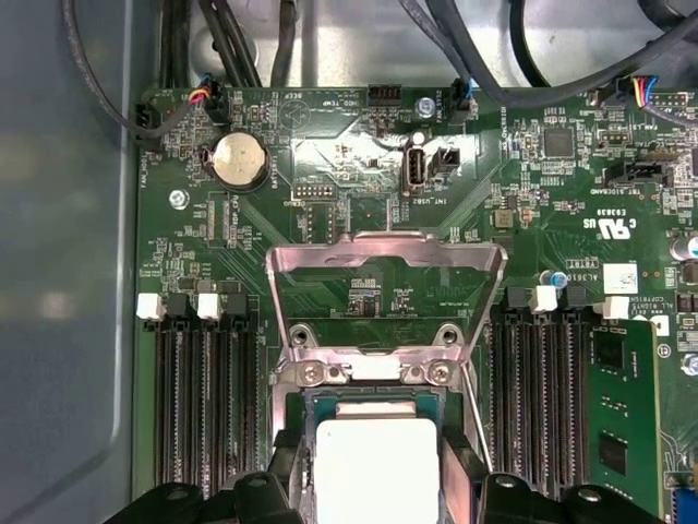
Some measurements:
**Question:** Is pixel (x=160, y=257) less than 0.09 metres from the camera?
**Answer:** No.

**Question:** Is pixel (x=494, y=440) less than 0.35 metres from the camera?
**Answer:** Yes.

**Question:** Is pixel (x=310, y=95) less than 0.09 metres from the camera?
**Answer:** No.

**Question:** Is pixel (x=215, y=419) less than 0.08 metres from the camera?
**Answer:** No.

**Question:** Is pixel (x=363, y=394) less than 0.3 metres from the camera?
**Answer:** Yes.

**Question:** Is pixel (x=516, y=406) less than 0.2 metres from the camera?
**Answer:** Yes.

